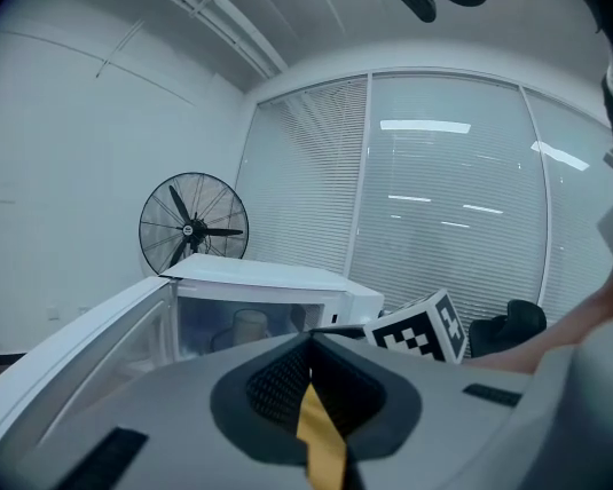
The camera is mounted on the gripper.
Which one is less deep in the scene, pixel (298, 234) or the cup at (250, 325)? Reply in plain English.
It looks like the cup at (250, 325) is nearer.
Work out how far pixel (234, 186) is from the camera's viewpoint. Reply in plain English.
Maybe 149.5 centimetres.
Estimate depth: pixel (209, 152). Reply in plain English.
Depth: 134.7 centimetres.
